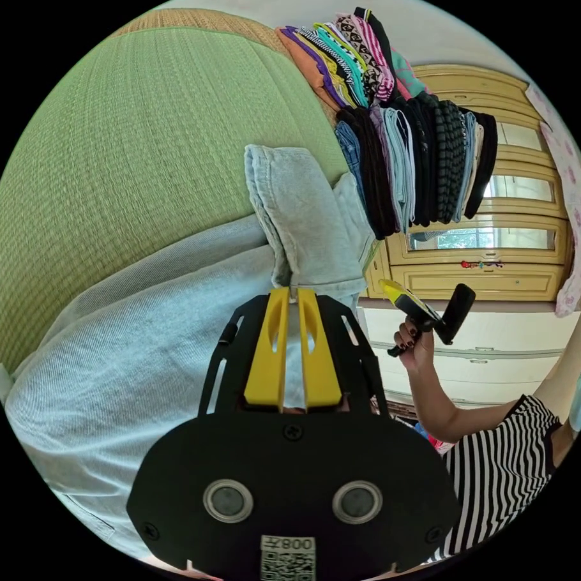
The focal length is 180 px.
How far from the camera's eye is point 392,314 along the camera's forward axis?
1.297 m

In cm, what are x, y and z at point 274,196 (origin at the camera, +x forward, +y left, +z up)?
(16.8, 1.6, 9.4)

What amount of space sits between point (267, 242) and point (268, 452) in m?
0.165

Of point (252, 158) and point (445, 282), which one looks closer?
point (252, 158)

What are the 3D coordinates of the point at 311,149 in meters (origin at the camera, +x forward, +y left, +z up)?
(0.243, -0.034, 0.233)

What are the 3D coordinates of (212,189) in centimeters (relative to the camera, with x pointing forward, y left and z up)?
(13.4, 6.8, 8.7)

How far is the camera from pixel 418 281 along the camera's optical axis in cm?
107.3

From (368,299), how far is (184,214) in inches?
60.79

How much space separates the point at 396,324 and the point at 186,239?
1577 mm

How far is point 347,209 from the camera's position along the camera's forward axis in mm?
316

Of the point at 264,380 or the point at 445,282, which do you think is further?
the point at 445,282

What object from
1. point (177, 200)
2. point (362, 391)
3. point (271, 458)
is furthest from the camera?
point (177, 200)

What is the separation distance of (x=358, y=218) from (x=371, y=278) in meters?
1.064

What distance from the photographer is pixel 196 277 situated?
0.389ft

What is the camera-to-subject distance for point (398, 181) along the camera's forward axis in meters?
0.338

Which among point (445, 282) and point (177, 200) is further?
point (445, 282)

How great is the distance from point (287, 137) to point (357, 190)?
23.8cm

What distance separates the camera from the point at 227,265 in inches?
5.24

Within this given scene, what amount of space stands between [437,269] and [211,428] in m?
1.342

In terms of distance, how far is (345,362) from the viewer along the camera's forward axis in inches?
2.86

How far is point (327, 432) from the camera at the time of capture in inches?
1.75

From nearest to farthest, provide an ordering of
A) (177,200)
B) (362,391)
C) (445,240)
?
(362,391), (177,200), (445,240)

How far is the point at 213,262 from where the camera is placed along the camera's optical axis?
13.4cm
